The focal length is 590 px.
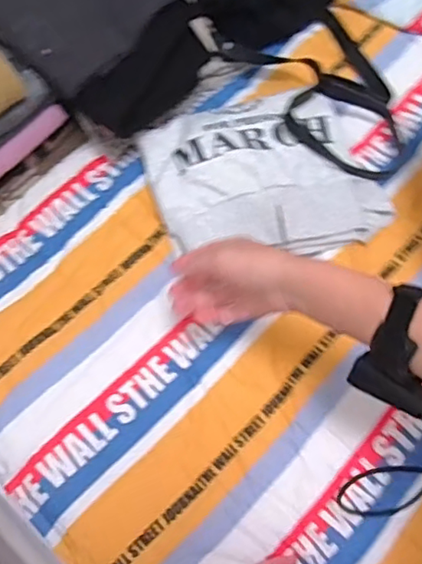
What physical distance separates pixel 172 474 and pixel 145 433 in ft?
0.175

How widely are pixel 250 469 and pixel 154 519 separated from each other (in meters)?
0.113

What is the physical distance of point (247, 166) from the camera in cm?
70.9

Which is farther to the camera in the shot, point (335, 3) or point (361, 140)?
point (335, 3)

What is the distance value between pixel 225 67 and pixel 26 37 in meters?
0.265

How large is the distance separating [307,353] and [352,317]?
0.226m

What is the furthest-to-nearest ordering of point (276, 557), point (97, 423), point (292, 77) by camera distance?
point (292, 77)
point (97, 423)
point (276, 557)

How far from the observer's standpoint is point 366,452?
61.5 cm

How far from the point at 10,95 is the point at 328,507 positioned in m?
0.561

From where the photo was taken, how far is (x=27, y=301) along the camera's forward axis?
0.717 metres

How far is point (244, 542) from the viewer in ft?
1.959

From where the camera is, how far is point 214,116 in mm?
753

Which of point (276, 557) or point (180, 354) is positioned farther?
point (180, 354)

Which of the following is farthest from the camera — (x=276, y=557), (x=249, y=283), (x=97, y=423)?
(x=97, y=423)

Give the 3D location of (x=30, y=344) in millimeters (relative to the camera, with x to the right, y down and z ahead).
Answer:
(-207, 73, 696)

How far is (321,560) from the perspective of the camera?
57.6 cm

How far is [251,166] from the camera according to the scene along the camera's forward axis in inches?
27.86

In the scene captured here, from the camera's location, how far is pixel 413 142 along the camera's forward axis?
0.765m

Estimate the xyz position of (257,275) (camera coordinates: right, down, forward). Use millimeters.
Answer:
(40, -5, 498)

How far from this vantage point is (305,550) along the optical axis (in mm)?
585

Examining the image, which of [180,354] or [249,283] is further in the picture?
[180,354]

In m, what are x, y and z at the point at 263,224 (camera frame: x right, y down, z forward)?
(0.065, -0.069, 0.707)

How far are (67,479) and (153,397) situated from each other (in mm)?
122
